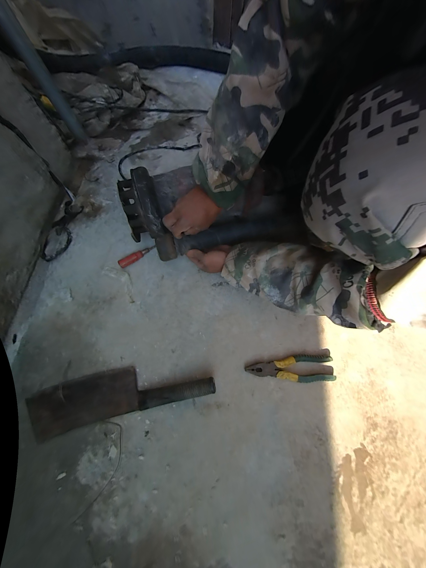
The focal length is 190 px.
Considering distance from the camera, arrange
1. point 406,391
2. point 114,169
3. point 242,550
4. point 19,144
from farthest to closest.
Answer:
point 114,169 > point 19,144 > point 406,391 > point 242,550

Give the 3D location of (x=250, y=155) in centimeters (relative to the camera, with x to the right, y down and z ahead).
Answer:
(5.9, -20.5, 29.9)

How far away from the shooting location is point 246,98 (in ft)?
0.810

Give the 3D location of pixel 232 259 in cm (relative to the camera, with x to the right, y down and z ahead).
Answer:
(4.2, -5.2, 40.6)

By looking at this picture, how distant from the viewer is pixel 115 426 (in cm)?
38.4

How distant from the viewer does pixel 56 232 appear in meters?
0.541

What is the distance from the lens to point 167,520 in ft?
1.130

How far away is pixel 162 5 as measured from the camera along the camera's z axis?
0.689 metres

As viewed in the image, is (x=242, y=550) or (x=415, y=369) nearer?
(x=242, y=550)

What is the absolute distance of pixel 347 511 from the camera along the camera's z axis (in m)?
0.351

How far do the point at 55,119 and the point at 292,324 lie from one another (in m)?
1.028

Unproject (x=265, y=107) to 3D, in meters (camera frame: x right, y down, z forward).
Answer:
(0.071, -0.240, 0.255)

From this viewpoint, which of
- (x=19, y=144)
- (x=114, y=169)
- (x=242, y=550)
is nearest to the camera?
(x=242, y=550)

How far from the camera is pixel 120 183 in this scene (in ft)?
1.290

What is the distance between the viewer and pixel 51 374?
41.7 cm

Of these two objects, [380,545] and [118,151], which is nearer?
[380,545]

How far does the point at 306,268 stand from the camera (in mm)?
321

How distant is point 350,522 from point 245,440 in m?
0.224

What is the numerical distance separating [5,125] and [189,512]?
2.859ft

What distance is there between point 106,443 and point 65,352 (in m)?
0.211

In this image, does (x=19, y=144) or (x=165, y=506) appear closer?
(x=165, y=506)

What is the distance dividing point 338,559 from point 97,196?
977mm

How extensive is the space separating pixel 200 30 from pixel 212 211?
924 millimetres
